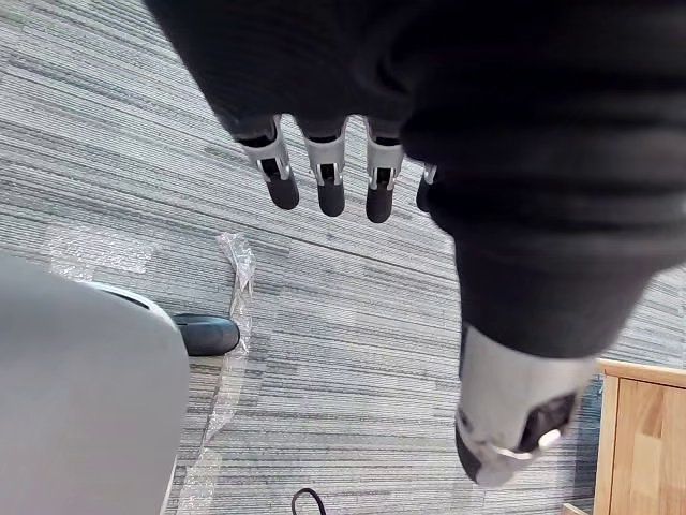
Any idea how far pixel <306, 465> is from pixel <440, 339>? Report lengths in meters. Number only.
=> 0.376
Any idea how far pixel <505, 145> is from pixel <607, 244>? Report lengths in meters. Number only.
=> 0.020
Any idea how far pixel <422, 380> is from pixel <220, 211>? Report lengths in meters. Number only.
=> 0.541
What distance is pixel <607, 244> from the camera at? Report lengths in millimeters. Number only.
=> 46
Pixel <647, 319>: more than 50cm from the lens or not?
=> yes
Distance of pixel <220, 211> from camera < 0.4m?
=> no
